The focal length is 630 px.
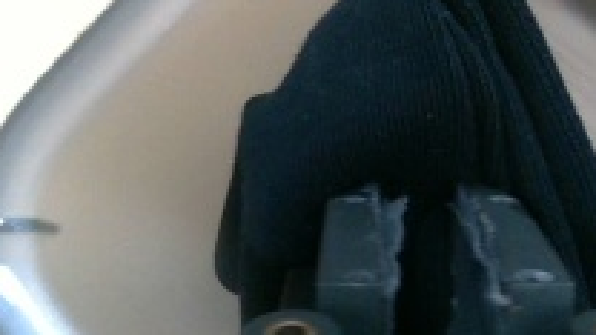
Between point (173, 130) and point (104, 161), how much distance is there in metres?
0.012

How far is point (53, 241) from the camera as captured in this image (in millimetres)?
84

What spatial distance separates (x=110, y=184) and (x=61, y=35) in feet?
0.362

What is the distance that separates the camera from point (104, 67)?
0.087 meters

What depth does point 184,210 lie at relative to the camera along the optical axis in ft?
0.345

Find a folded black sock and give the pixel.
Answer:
(436, 104)

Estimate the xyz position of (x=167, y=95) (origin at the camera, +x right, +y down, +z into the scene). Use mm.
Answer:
(-18, -10, 93)

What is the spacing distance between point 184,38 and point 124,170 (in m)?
0.021

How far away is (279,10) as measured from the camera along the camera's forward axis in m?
0.095

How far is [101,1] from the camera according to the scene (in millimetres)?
186

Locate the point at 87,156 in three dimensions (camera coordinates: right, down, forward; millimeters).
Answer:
(-28, -1, 88)

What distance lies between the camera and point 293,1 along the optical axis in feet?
0.293

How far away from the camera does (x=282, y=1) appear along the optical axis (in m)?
0.093

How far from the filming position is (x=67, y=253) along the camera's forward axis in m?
0.086
